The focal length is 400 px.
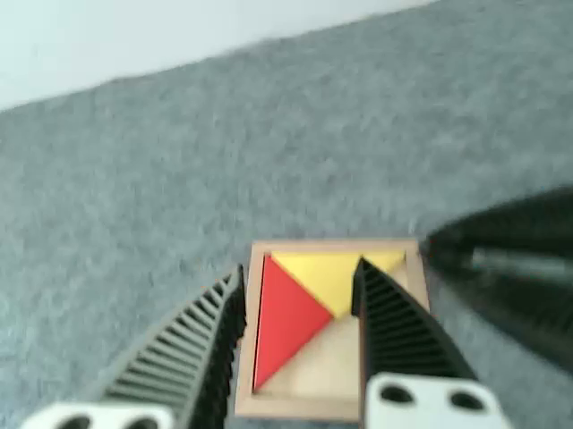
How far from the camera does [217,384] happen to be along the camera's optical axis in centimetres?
9.1

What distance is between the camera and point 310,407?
0.244 m

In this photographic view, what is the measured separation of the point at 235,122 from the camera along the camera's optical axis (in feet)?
1.275

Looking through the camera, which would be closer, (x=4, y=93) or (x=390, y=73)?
(x=390, y=73)

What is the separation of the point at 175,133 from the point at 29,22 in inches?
8.76

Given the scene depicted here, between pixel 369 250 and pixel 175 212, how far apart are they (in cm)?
16.3

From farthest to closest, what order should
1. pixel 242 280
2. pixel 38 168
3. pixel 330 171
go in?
pixel 38 168 > pixel 330 171 > pixel 242 280

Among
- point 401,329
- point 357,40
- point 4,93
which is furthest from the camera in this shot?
point 4,93

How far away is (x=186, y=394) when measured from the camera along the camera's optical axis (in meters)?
0.077

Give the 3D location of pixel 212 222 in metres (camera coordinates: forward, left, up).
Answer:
(0.330, 0.060, -0.005)

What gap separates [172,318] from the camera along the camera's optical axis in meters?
0.099

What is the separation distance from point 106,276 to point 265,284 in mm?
127

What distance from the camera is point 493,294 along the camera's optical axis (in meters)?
0.138

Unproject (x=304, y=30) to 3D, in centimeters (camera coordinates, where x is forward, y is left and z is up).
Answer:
(48.7, -2.3, 22.3)

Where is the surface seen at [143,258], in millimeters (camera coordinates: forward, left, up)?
(318, 112, -34)

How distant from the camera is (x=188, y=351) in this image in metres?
0.089

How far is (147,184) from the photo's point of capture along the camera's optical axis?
35.9cm

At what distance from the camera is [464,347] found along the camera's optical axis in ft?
0.845

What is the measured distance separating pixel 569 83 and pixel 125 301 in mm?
429

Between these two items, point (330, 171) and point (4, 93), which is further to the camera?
point (4, 93)

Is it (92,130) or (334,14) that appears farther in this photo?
(334,14)

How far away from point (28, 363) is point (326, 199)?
24.8cm

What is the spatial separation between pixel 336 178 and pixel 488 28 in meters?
0.254
